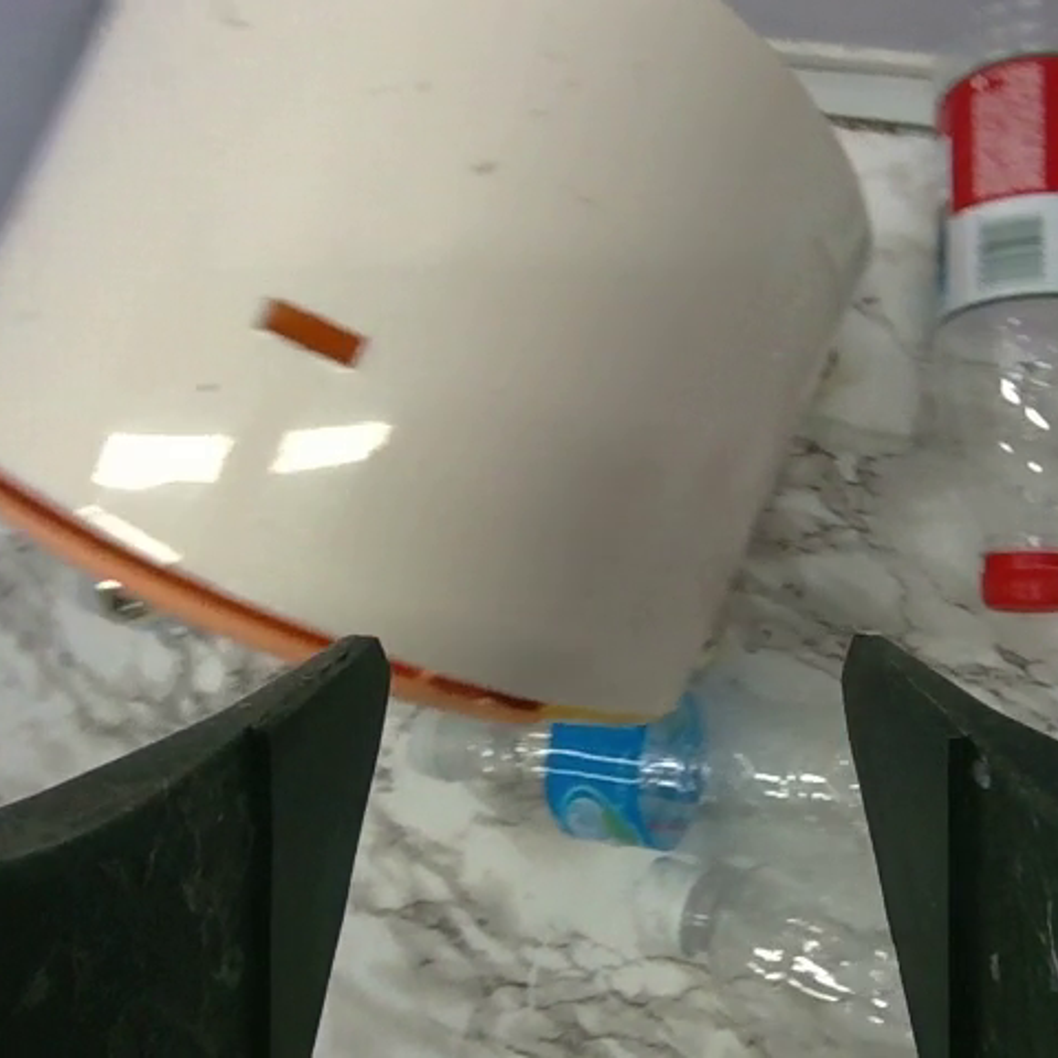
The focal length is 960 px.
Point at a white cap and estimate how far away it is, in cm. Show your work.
Location: (662, 893)
Opposite edges: (656, 956), (674, 858)
Span in the image = sqrt((674 - 656)^2 + (956 - 858)^2) = 100 px
Actual span ≈ 4.1 cm
Depth = focal length * actual span / span in the image = 960 * 4.1 / 100 = 39.4 cm
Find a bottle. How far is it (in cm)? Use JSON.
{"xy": [1026, 89], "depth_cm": 32.5}
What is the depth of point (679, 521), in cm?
25.7
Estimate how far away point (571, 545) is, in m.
0.224
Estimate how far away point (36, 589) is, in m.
0.584
